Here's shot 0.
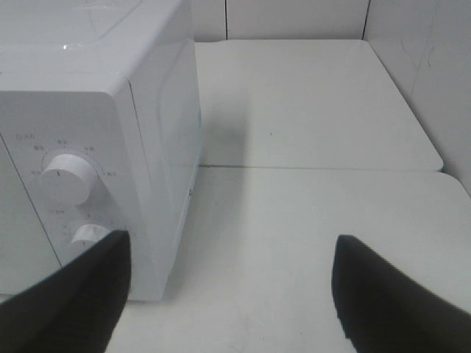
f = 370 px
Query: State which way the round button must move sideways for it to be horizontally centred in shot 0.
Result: right
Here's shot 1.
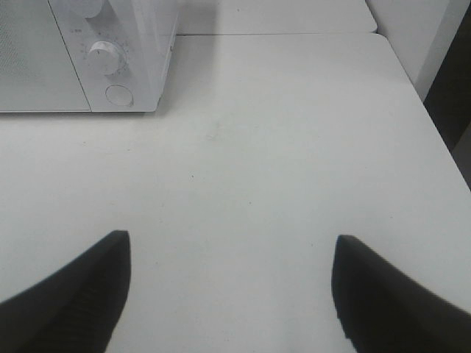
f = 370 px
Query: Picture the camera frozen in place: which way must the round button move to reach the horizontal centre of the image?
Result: right
